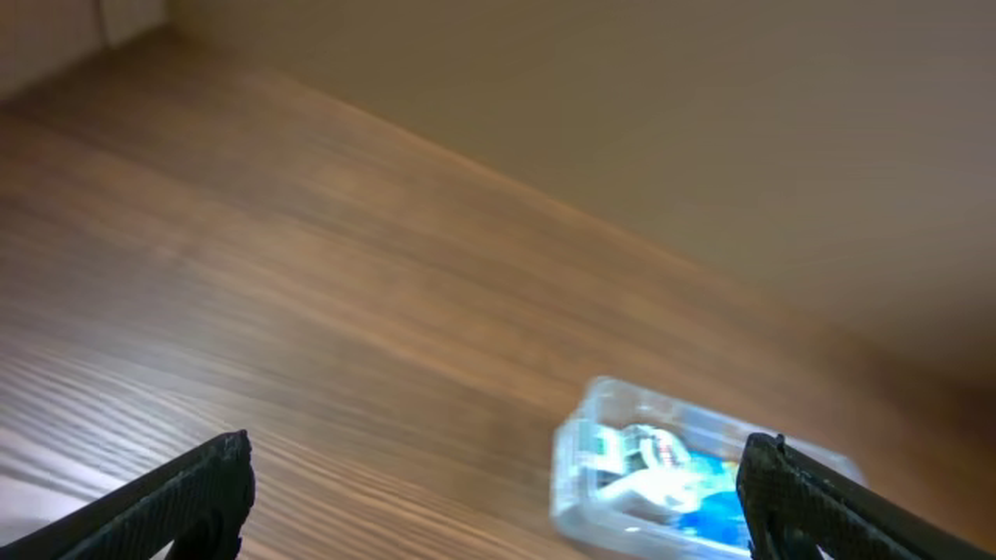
To line up with the container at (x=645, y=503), the gripper must shift right.
Depth-wise, along the approach, the container lies in front of the fingers by 0.252m.
To face the container head-on, the arm should shift in its camera frame down.
